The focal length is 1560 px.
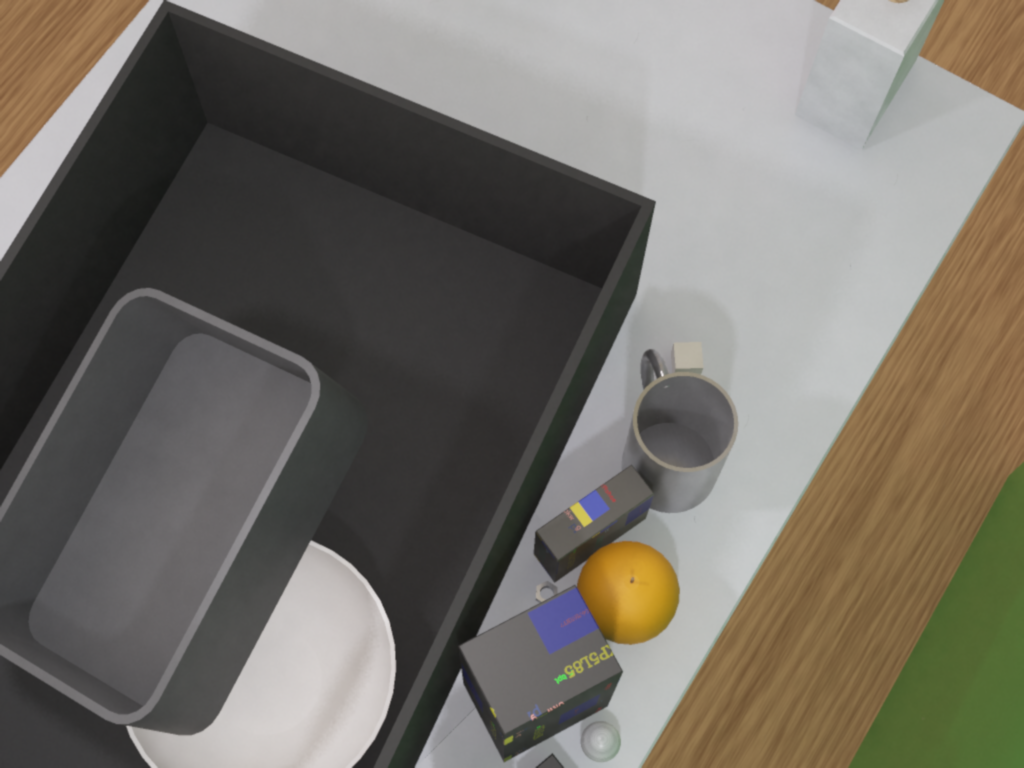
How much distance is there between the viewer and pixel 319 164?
1.296m

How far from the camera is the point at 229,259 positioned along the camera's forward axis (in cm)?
127.7

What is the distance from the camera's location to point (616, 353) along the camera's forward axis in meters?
1.255

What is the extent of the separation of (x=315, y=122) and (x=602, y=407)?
319 millimetres

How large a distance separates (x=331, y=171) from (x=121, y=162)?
0.597 feet

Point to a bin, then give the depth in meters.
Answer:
(167, 512), 1.125 meters

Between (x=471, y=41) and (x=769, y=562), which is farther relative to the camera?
(x=769, y=562)

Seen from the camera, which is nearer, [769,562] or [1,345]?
[1,345]

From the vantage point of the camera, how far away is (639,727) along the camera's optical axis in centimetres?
115.4

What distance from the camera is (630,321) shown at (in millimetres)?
1265

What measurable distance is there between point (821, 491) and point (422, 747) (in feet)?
3.137

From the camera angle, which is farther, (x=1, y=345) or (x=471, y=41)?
(x=471, y=41)

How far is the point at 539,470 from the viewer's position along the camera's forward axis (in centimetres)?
111.3

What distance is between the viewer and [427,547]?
119.6 cm

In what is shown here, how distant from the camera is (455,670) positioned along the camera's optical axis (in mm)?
1131

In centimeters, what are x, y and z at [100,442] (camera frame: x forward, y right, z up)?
(113.1, -29.9, -4.2)

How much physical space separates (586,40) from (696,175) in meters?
0.159

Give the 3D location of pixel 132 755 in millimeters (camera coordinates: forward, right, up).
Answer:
(1142, -278, -272)

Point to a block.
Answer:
(687,357)
